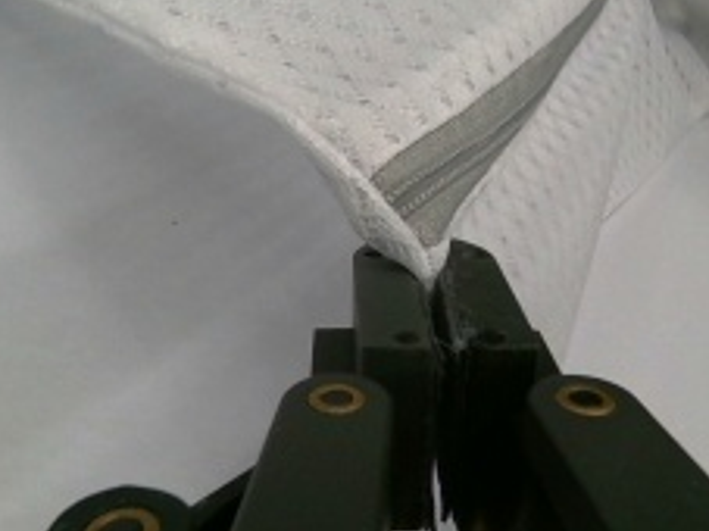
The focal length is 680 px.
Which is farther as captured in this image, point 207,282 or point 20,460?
point 207,282

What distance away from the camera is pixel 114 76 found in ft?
0.49

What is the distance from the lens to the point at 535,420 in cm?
7.1

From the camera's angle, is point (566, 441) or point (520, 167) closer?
point (566, 441)

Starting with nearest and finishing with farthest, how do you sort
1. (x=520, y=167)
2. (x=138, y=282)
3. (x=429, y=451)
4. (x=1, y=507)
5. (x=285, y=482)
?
(x=285, y=482) < (x=429, y=451) < (x=1, y=507) < (x=138, y=282) < (x=520, y=167)

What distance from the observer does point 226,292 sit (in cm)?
14.7

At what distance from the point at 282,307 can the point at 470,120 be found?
0.211 ft

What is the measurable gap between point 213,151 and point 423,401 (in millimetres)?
96

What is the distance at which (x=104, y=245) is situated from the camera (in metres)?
0.14

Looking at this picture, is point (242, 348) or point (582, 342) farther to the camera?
point (582, 342)

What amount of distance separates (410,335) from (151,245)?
7.6cm

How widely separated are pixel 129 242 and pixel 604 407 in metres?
0.10

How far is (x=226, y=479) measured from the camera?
0.13 meters

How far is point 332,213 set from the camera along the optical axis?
17.0 cm

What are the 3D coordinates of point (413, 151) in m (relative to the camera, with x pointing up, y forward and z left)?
(0.024, 0.146, -0.013)

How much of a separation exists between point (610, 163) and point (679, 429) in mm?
91

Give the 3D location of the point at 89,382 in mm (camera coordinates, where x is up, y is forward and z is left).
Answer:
(-22, 126, 50)

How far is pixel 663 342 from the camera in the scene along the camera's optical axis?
8.95 inches

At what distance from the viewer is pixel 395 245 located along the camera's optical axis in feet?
0.37

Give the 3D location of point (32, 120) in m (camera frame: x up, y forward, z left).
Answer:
(0.029, 0.137, 0.065)

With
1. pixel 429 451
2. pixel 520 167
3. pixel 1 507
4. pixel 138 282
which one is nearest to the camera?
pixel 429 451

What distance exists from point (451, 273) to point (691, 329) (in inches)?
6.67

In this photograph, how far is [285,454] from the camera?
66 mm
